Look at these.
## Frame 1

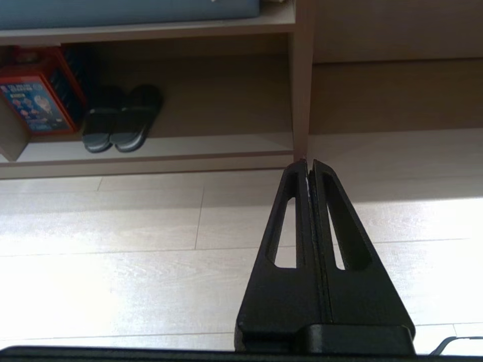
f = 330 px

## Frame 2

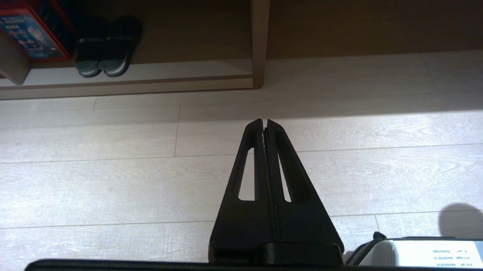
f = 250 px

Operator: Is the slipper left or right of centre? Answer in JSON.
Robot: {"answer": "left"}
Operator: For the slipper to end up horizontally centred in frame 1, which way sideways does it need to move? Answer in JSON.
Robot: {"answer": "right"}
